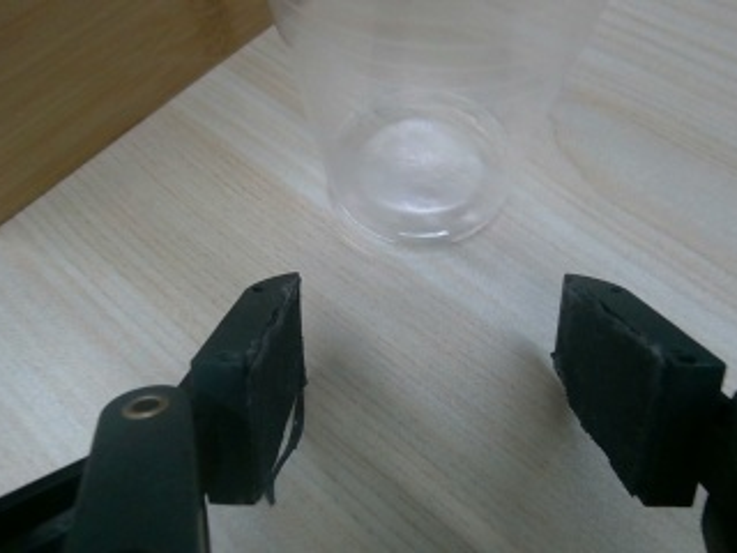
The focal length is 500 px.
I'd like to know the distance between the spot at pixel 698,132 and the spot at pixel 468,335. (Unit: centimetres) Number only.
9.1
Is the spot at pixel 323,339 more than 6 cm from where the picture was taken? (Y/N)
Y
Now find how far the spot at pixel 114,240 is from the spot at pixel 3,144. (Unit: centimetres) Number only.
3.2
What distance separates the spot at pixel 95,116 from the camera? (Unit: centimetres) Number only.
13.5
